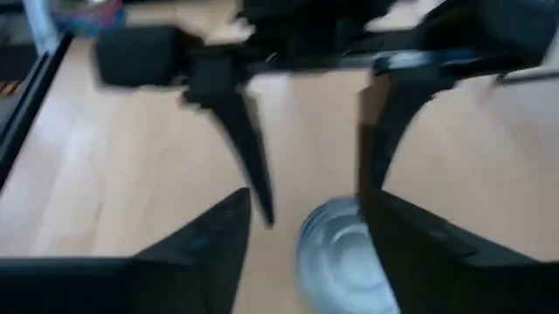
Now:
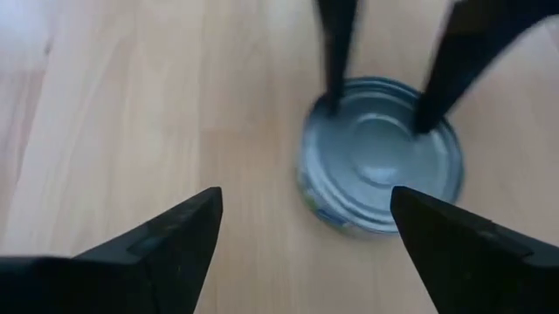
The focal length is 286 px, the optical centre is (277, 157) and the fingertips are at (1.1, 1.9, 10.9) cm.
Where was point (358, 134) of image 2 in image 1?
[335, 254]
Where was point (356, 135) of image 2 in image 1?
[335, 255]
